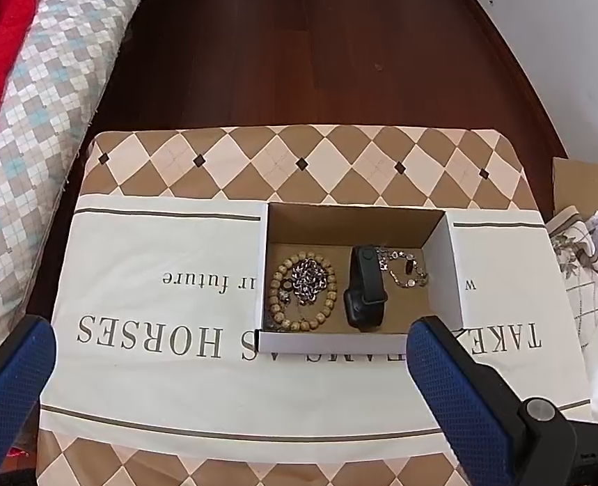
range to the spot at pixel column 68, row 248 (centimeters):
41.7
range the spot at pixel column 252, row 319 to the spot at pixel column 430, row 134 (centimeters):
33.5
measured distance the spot at pixel column 126, row 358 to the spot at pixel column 414, row 399 (centimeters):
27.4
the spot at pixel column 385, row 416 ↔ the spot at pixel column 403, row 289 distance (centimeters):
12.9
depth reading for the spot at pixel column 414, row 399 (centimeters):
38.0
closest to lens, the spot at pixel column 403, row 289 or the spot at pixel column 385, row 416:
spot at pixel column 385, row 416
the spot at pixel column 126, row 358 depth from viewpoint (centimeters):
37.1
